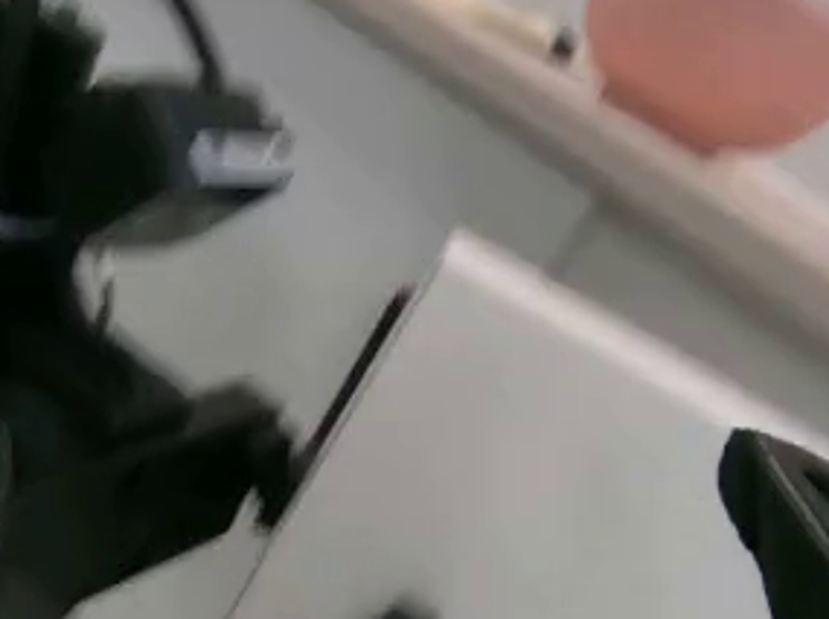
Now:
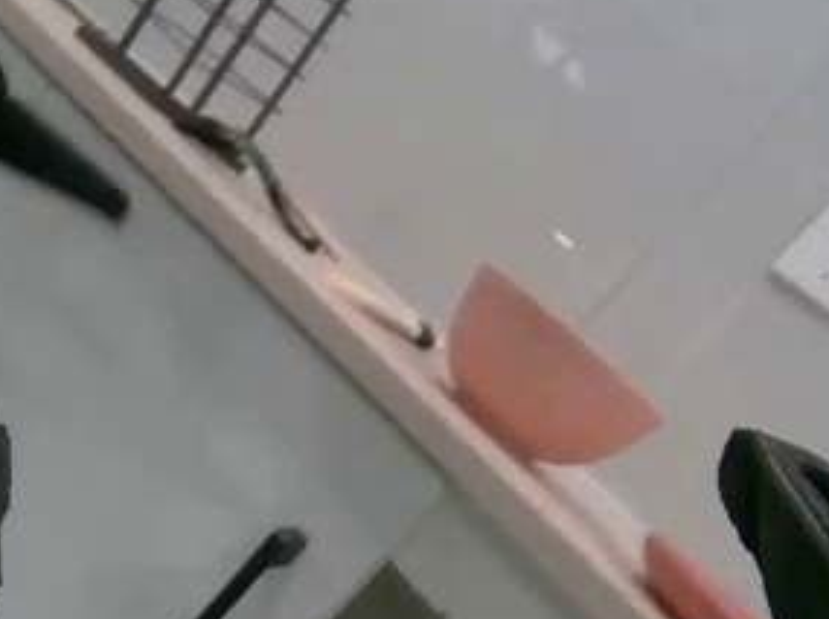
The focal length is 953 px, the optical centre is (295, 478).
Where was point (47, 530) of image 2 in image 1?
[166, 345]
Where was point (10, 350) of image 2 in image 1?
hidden
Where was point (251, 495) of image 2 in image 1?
[371, 260]
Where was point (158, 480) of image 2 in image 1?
[268, 266]
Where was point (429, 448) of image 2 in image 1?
[571, 154]
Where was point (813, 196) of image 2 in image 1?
out of view
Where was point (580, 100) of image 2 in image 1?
out of view
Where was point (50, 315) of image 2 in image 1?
hidden
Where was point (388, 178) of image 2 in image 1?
out of view
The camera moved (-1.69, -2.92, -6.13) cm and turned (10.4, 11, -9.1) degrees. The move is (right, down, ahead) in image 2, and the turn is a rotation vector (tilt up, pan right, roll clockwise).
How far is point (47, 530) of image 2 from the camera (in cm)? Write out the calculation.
Same point in image 1: (166, 345)
Lens distortion: small
Without the rotation = (166, 345) rotated by (-10.4, -11, 9.1) degrees = (-15, 482)
Disparity in x = -15 - 47 = -62 px
Pixels from centre = -15 - 295 = -310 px
Depth = (focal length * move right - pixels from centre * move ahead) / disparity = (953 * (-1.69) - (-310) * (-6.13)) / (-62) = (-1610.57 - 1900.3) / (-62) = -3510.87 / (-62) = 56.6 cm
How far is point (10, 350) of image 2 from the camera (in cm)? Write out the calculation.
Same point in image 1: hidden, so can't triangulate
Depth by eye ≈ 59.8 cm
